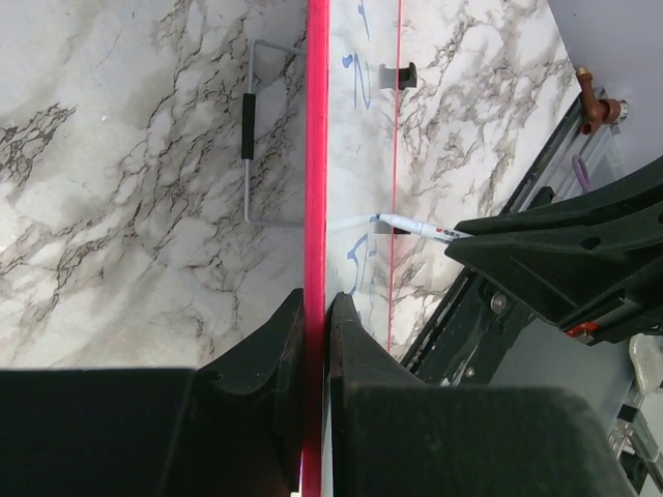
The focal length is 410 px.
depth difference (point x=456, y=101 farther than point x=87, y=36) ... 20 centimetres.
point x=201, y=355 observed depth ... 33 centimetres.
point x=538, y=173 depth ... 57 centimetres.
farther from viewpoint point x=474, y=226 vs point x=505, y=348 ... Point x=505, y=348.
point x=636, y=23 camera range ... 54 centimetres.
